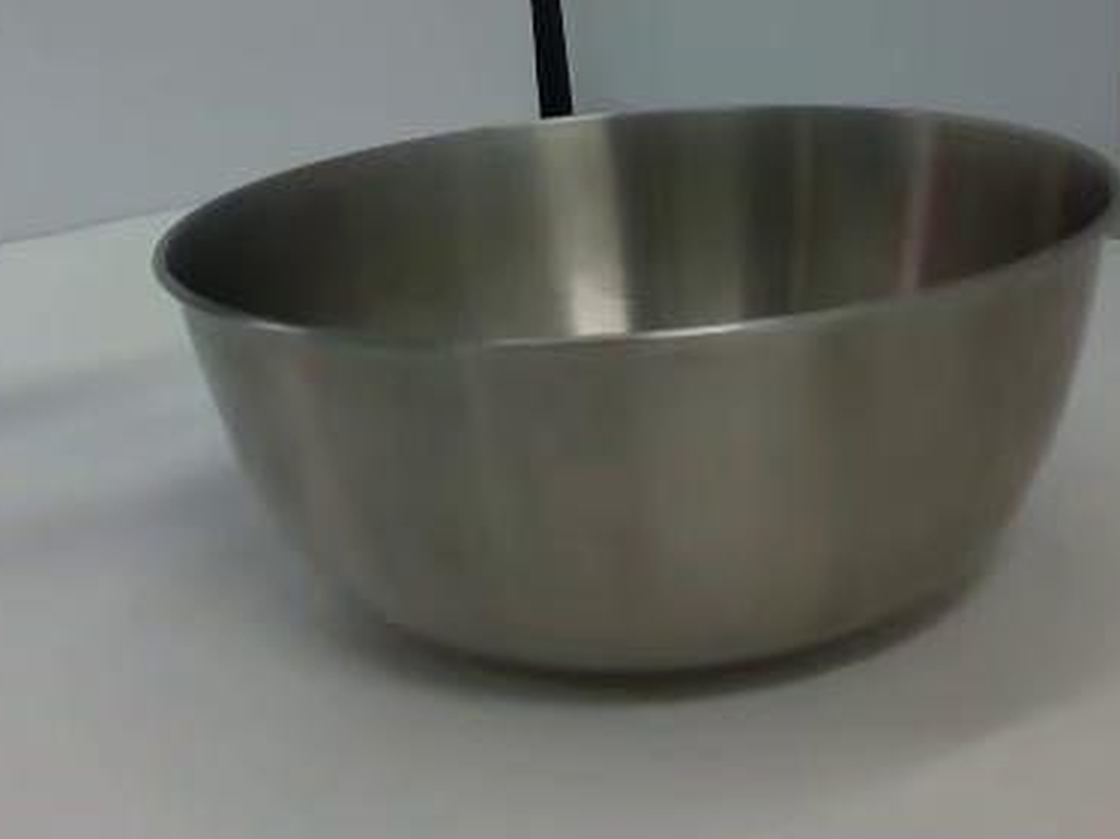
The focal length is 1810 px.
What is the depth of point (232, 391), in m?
0.39
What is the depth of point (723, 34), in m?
0.90
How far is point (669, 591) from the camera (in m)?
0.36
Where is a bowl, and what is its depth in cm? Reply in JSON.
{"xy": [639, 403], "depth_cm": 33.3}
